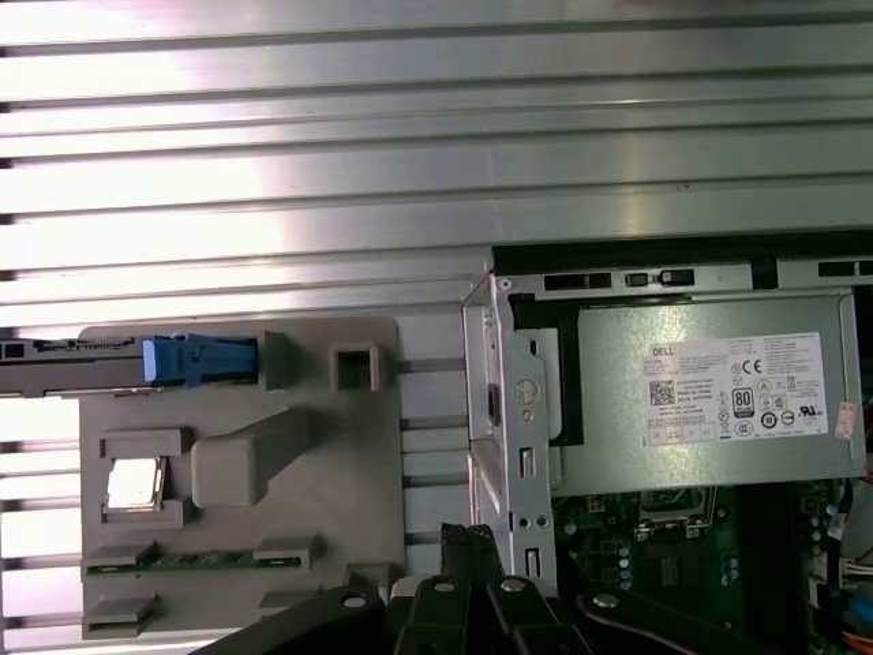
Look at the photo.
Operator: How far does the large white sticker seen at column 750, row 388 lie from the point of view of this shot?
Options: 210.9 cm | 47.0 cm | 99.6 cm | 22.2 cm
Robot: 22.2 cm
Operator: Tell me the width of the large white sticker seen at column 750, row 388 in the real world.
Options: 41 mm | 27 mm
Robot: 41 mm
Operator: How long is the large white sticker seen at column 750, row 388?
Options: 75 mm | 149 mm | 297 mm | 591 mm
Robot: 75 mm
